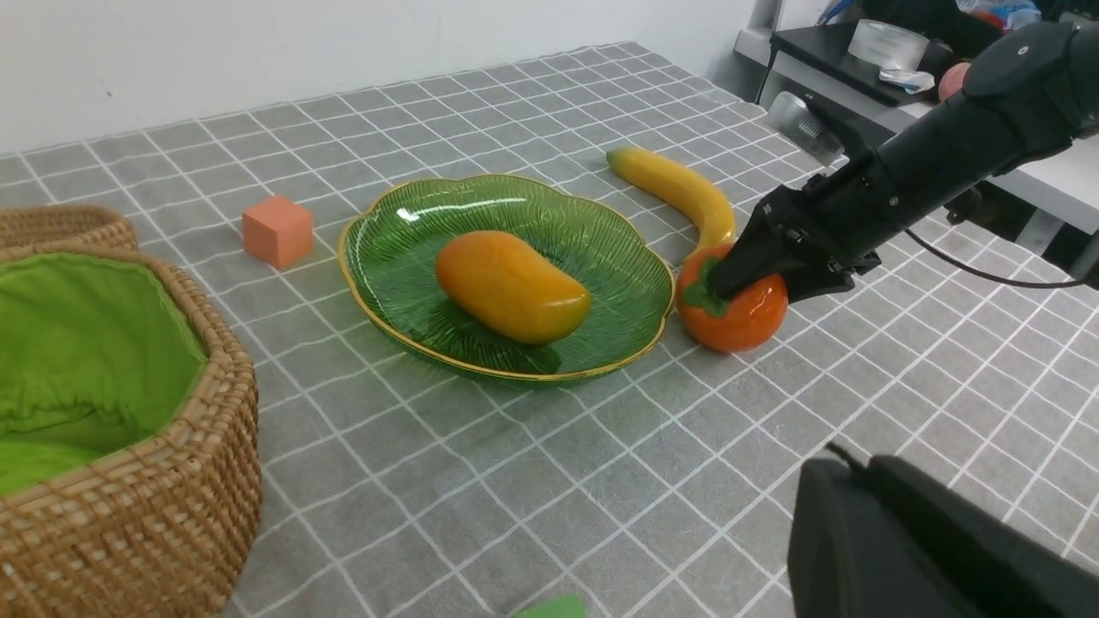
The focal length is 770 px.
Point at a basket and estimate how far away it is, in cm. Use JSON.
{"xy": [127, 535], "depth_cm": 30.4}
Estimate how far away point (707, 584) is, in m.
0.460
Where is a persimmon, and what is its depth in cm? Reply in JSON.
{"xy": [734, 324], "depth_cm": 57.2}
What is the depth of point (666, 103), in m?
1.060
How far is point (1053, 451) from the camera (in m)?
0.620
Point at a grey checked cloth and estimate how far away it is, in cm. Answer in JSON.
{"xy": [470, 500], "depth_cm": 47.3}
